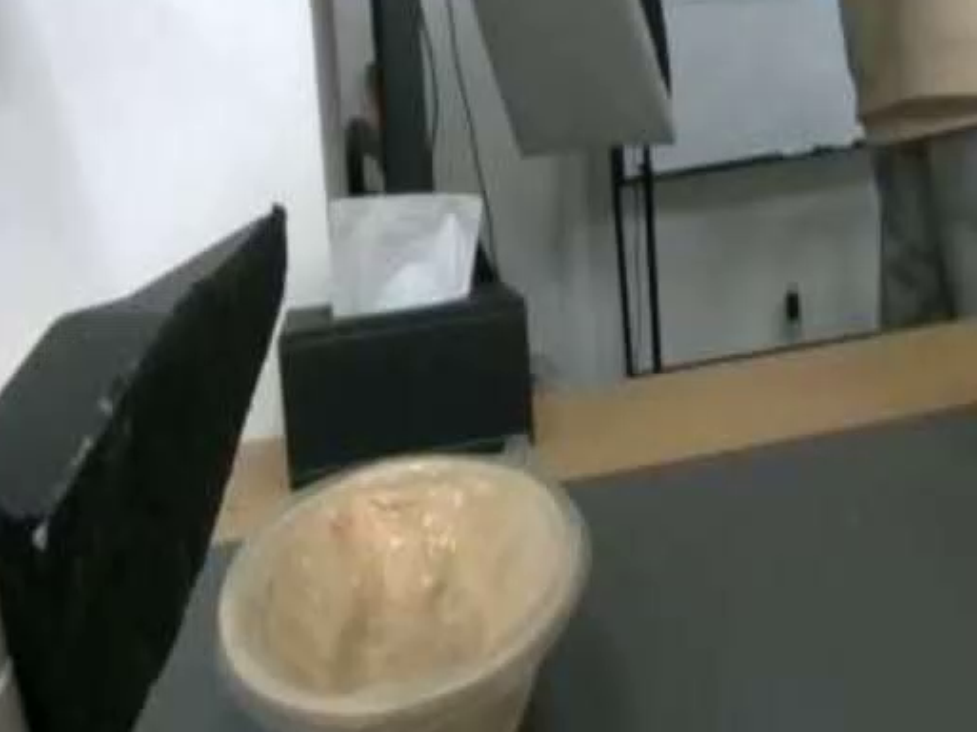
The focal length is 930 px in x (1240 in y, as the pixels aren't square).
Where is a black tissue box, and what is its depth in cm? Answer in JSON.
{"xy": [433, 378], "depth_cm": 75.8}
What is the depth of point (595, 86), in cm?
205.6
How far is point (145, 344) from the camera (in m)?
0.093
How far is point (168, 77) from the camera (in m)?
0.857
